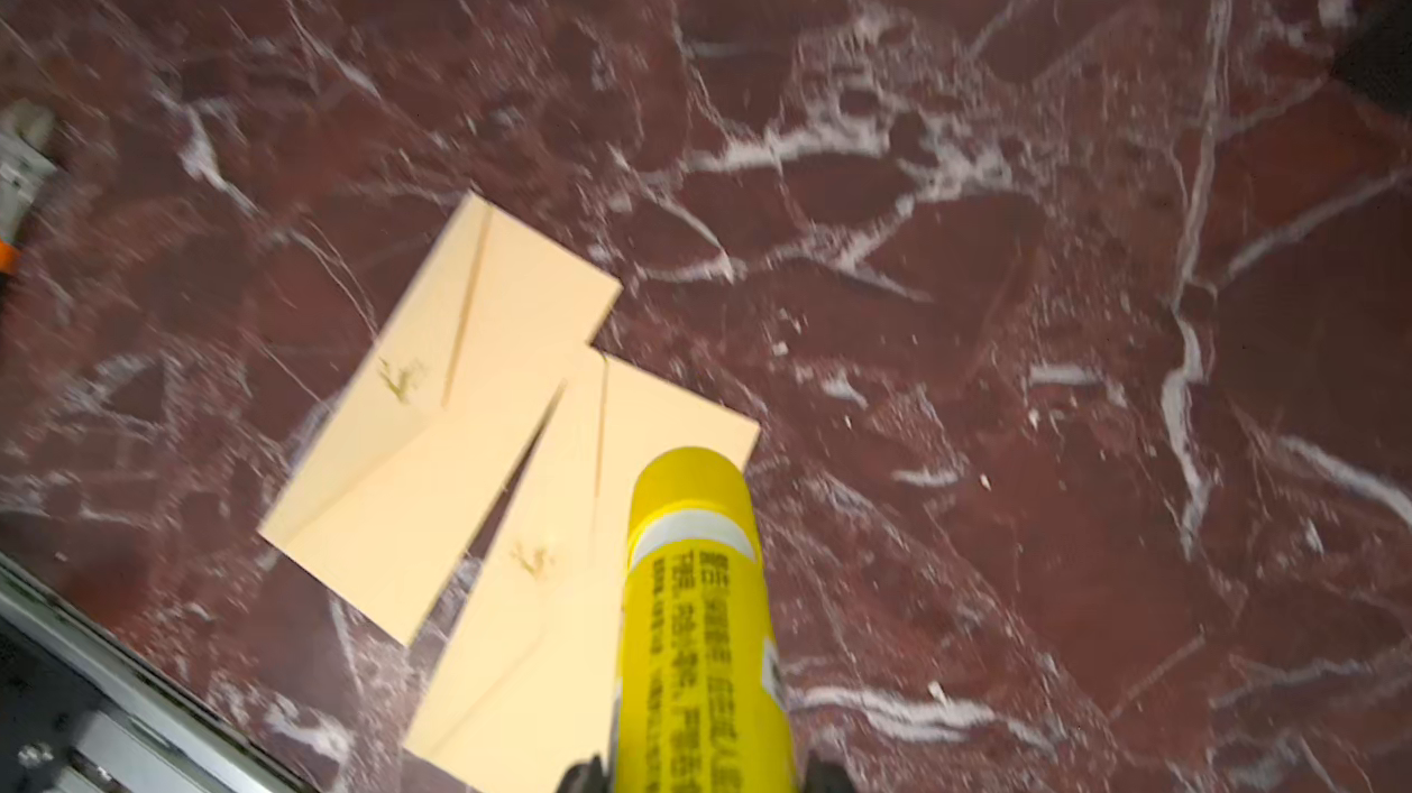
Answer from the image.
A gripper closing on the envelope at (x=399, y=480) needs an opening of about 11.0 centimeters.
